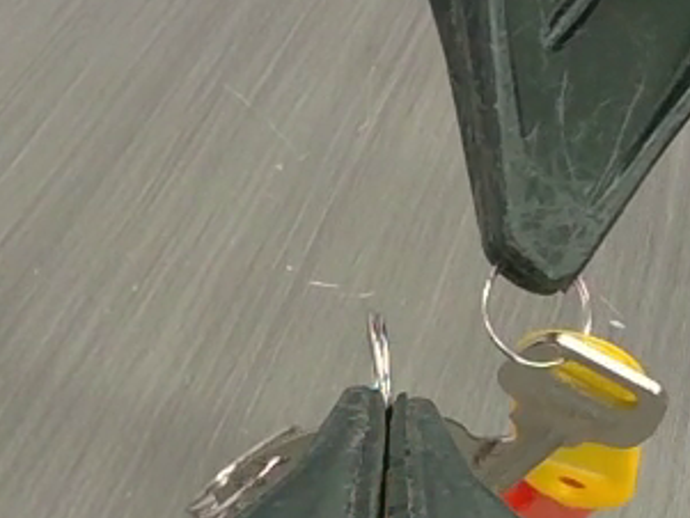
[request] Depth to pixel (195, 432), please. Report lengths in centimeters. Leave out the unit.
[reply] 53
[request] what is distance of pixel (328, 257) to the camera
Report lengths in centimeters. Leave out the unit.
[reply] 60
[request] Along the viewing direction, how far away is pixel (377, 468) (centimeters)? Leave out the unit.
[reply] 11
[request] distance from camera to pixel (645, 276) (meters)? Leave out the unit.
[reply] 0.58
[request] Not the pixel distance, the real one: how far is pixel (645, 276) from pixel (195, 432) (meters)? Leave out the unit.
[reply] 0.27
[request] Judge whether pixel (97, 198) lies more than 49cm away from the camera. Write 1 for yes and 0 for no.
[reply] 1
